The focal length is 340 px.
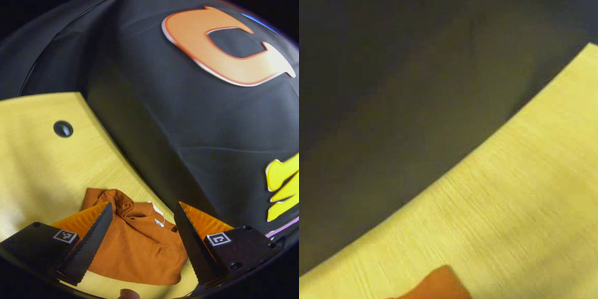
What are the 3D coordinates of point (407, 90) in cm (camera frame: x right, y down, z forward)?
(-3.2, -5.4, 26.8)

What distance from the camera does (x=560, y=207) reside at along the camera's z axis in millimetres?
348

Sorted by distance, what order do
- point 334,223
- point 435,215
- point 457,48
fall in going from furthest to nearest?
point 435,215 → point 334,223 → point 457,48

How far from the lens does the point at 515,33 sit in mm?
324

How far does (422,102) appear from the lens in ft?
0.954

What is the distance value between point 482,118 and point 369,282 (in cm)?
25.7

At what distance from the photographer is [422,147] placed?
343mm

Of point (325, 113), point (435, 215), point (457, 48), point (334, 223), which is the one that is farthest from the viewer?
point (435, 215)

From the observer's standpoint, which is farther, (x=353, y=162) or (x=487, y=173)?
(x=487, y=173)

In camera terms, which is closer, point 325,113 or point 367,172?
point 325,113

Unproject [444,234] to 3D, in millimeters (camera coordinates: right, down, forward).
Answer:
(-1, 109, 379)

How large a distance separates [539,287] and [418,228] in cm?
17.2

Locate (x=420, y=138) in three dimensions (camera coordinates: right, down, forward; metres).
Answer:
(-0.027, -0.012, 0.327)

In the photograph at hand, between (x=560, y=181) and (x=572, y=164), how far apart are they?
0.096 feet

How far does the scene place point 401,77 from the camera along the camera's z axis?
0.831 feet

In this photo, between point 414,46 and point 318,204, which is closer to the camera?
point 414,46

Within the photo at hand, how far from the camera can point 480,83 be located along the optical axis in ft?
1.114

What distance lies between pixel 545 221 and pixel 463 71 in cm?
18.9

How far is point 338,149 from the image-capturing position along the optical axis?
25.7cm

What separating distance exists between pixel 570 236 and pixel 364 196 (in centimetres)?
22.5

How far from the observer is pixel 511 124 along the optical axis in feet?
1.466

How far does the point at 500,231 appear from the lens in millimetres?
357

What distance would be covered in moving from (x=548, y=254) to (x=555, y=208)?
0.056 m
